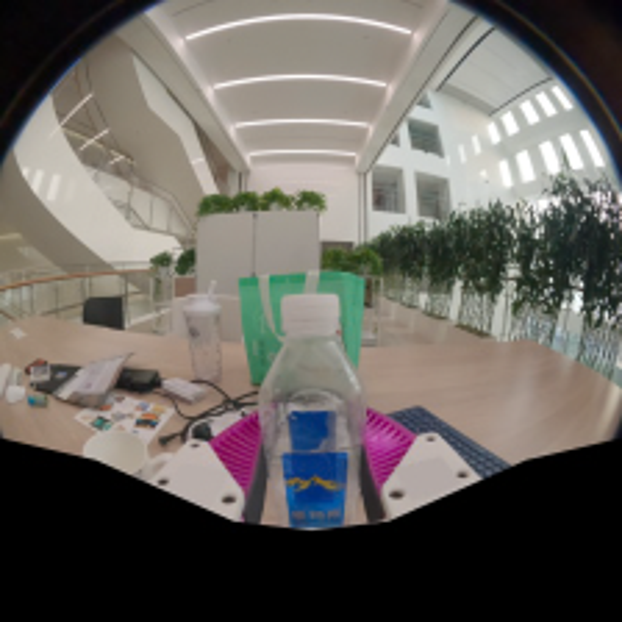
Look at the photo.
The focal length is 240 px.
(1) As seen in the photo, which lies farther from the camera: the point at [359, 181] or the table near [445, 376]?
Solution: point at [359, 181]
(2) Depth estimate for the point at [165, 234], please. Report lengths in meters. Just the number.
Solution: 4.74
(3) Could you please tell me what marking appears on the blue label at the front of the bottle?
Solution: A yellow, mountain-like zigzag
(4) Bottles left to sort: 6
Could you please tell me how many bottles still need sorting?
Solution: There are 6 bottles left to sort.
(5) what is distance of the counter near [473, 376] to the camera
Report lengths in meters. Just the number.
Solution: 0.57
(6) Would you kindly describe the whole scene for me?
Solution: A clear plastic bottle stands between the magenta fingers of a gripper, in front of a light wooden table. On the table are a green bag, a clear tumbler with a straw, a dark keyboard and a clutter of cables and papers. Behind it is a bright, white, modern atrium with rows of green plants.
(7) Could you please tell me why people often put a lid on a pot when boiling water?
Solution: A lid keeps the heat in, so the water boils faster.
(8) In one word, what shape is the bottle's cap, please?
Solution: Cylindrical
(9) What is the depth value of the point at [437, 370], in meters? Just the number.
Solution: 0.63
